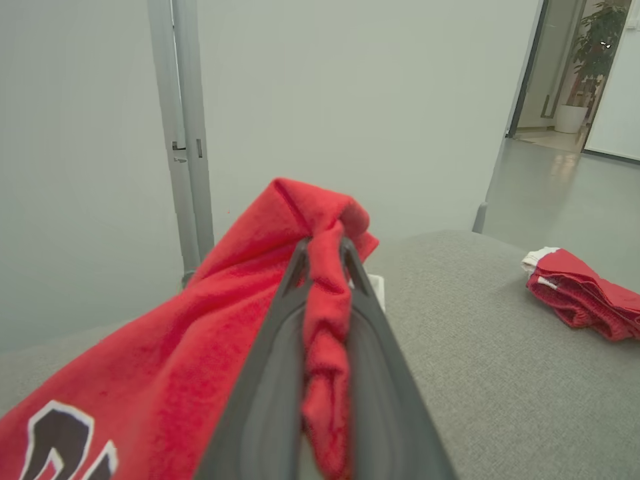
**What is the distance between the surface at (489, 144) and the plant at (597, 41), measured point to point in cm?**
Looks like 394.4 centimeters.

**The plant at (597, 41) and the surface at (164, 257): which one is nearer to the camera?**
That would be the surface at (164, 257).

**What's the distance from my viewpoint to the surface at (457, 319) in cm?**
Looks like 37.9 centimeters.

